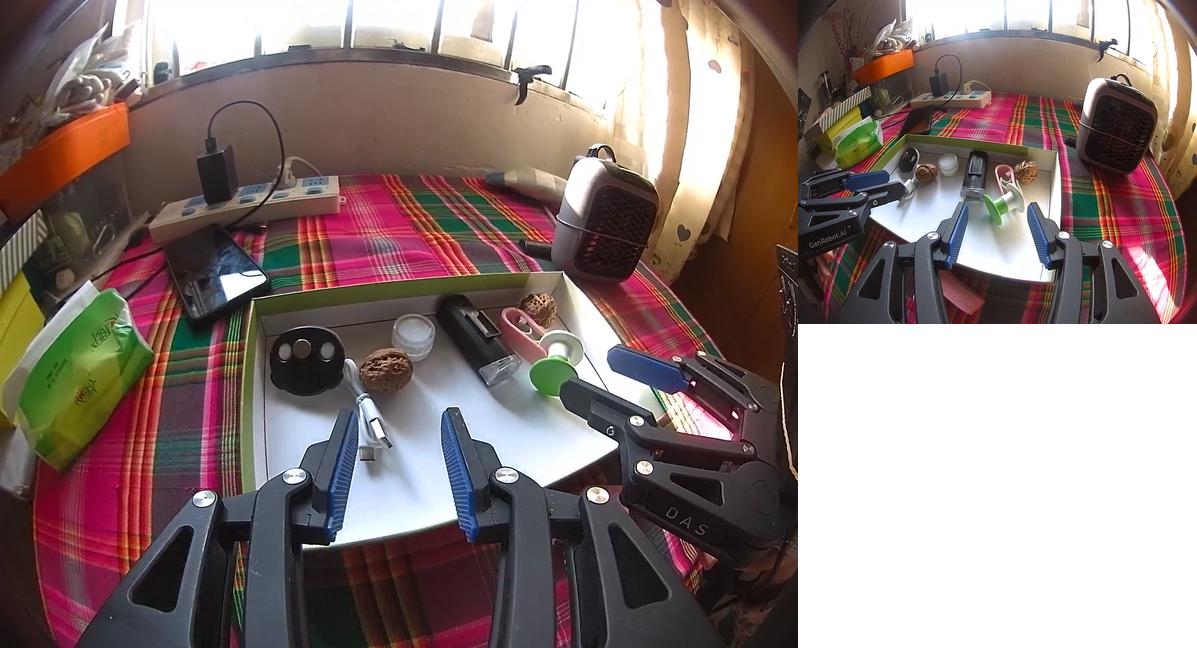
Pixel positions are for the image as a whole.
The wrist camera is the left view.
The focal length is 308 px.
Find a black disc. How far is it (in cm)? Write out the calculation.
Location: (307, 359)
Edge pixels: (304, 326), (310, 395)
Size in pixels = sqrt((310 - 304)**2 + (395 - 326)**2) = 69 px
True size ~ 4.1 cm
Distance = focal length * true size / size in pixels = 308 * 4.1 / 69 = 18.3 cm
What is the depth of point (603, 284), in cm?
29.2
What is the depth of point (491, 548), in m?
0.125
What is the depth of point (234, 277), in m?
0.233
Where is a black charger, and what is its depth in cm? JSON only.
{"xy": [218, 175], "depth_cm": 27.9}
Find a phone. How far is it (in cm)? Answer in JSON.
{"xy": [217, 272], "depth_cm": 23.6}
